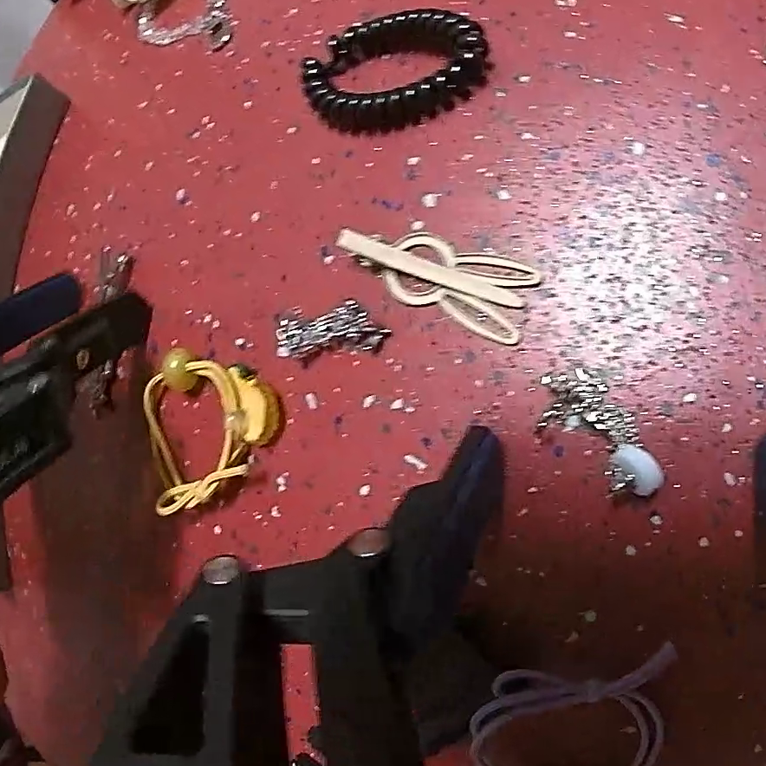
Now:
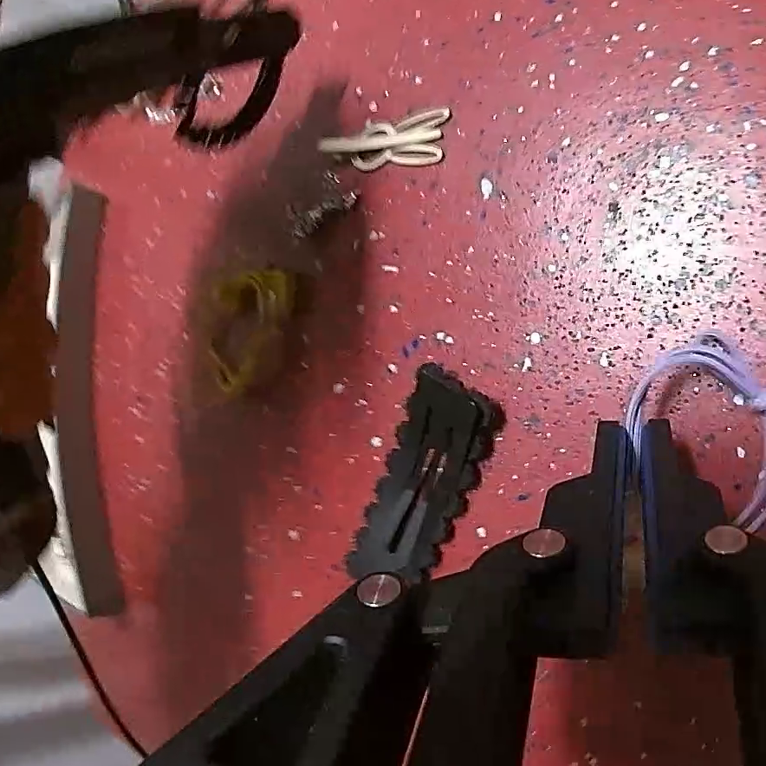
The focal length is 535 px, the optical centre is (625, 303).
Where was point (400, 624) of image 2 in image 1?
on the gripper
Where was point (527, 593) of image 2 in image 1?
on the gripper
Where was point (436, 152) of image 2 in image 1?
[510, 331]
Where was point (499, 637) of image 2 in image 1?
on the gripper
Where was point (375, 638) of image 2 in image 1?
on the gripper
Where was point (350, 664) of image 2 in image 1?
on the gripper
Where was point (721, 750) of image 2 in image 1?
out of view
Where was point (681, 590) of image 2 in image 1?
on the gripper
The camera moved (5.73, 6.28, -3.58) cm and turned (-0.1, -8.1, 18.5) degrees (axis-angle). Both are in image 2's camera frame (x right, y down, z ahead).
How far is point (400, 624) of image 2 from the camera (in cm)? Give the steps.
Match in image 1: it moves with the camera, so can't triangulate
Depth ≈ 5.6 cm
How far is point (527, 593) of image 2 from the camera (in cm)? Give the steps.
Match in image 1: it moves with the camera, so can't triangulate
Depth ≈ 6.5 cm
